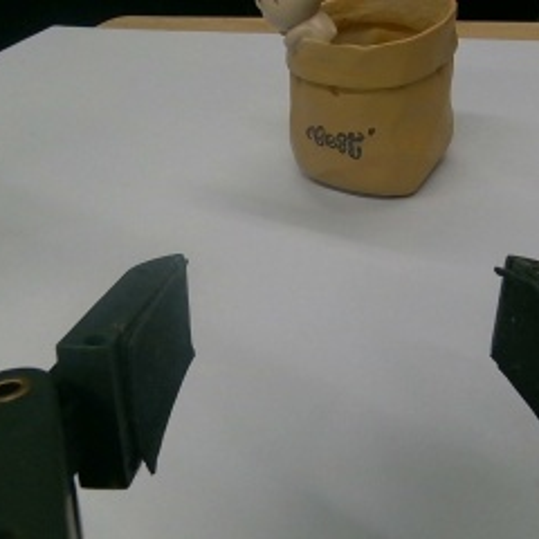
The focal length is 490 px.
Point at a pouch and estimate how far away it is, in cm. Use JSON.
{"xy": [369, 102], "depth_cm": 21.2}
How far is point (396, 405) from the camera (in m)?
0.17
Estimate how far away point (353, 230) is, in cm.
23.4
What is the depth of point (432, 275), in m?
0.20
